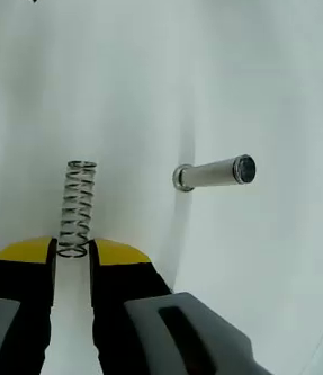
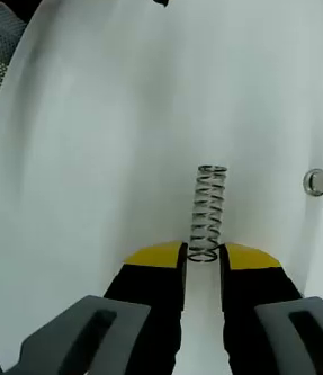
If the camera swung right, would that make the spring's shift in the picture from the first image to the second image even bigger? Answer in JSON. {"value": "no"}
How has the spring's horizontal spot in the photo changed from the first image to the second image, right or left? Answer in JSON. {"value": "right"}
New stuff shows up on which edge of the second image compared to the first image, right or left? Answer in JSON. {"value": "left"}
